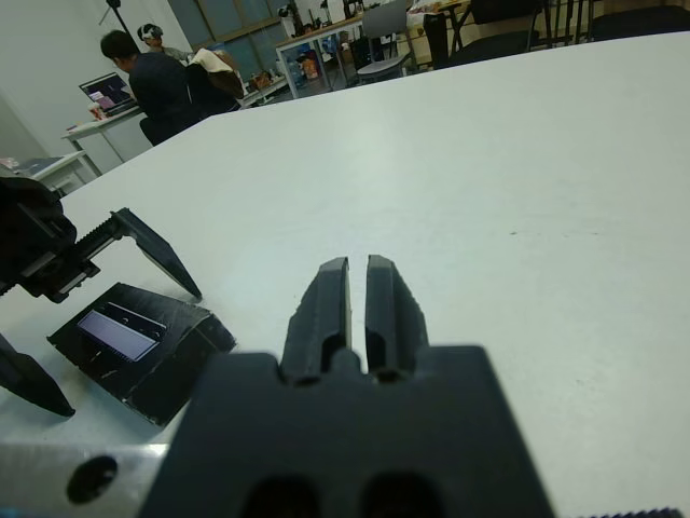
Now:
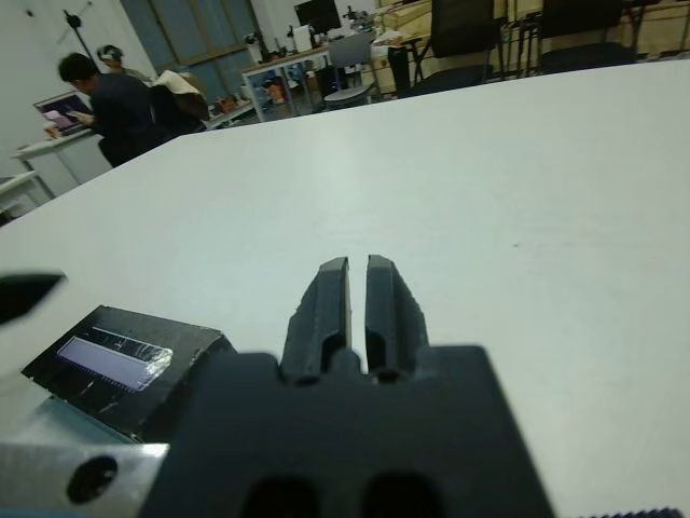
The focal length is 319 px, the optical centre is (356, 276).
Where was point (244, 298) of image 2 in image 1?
[242, 279]
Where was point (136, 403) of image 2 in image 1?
[131, 371]
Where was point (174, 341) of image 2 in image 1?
[170, 318]
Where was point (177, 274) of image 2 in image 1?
[189, 254]
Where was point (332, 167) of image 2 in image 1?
[343, 149]
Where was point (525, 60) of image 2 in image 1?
[575, 26]
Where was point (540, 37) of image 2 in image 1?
[591, 0]
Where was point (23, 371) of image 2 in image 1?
[49, 338]
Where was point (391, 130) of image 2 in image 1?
[408, 107]
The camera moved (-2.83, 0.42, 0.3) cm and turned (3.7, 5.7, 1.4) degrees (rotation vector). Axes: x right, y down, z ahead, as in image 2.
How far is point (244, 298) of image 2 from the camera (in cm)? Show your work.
In image 1: (242, 279)
Lens distortion: small
Without the rotation = (242, 279) rotated by (-3.7, -5.7, -1.4) degrees = (205, 304)
Shift in x = 205 - 244 = -39 px
Pixels from centre = 205 - 356 = -151 px
Depth = (focal length * move right - pixels from centre * move ahead) / shift = (319 * (-2.83) - (-151) * 0.3) / (-39) = (-902.77 - (-45.3)) / (-39) = -857.47 / (-39) = 22.0 cm
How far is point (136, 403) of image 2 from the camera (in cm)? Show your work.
In image 1: (131, 371)
Lens distortion: small
Without the rotation = (131, 371) rotated by (-3.7, -5.7, -1.4) degrees = (76, 409)
Shift in x = 76 - 136 = -60 px
Pixels from centre = 76 - 356 = -280 px
Depth = (focal length * move right - pixels from centre * move ahead) / shift = (319 * (-2.83) - (-280) * 0.3) / (-60) = (-902.77 - (-84)) / (-60) = -818.77 / (-60) = 13.6 cm
